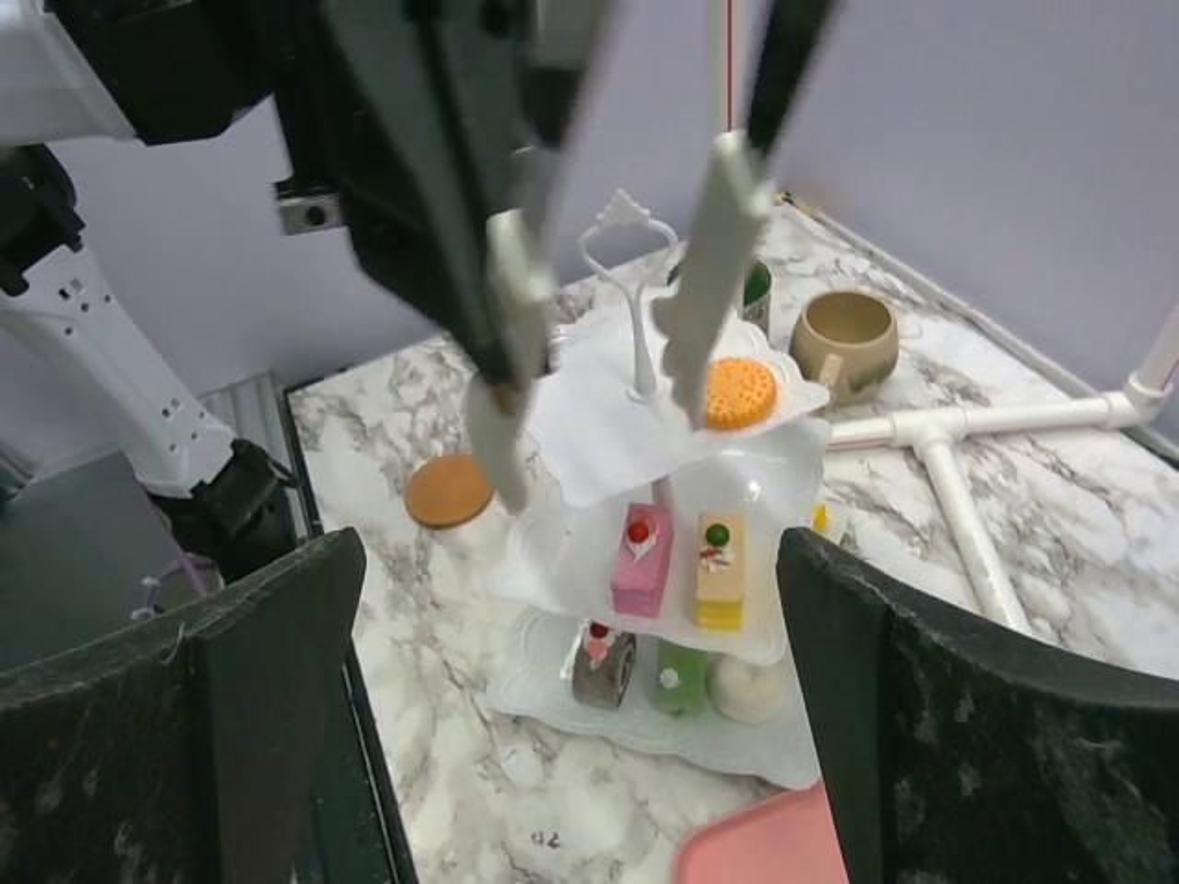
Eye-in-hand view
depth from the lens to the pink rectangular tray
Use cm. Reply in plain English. The picture puts the pink rectangular tray at a depth of 47.3 cm.
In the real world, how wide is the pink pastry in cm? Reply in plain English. To grasp the pink pastry, the gripper must open about 3.1 cm.
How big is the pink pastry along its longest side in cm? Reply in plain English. Along its longest axis, the pink pastry measures 7.0 cm.
